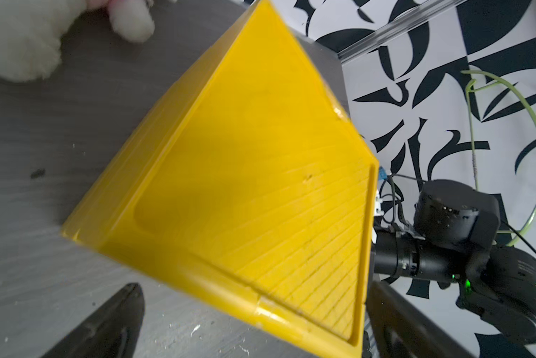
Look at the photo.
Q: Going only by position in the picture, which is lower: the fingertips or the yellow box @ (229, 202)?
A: the fingertips
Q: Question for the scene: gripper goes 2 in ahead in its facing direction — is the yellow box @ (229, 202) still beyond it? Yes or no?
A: yes
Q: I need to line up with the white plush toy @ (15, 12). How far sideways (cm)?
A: 19.8 cm left
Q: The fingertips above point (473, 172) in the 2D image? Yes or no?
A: no
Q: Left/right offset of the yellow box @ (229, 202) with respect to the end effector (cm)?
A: 1.4 cm left
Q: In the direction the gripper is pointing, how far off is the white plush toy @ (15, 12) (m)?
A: 0.168 m
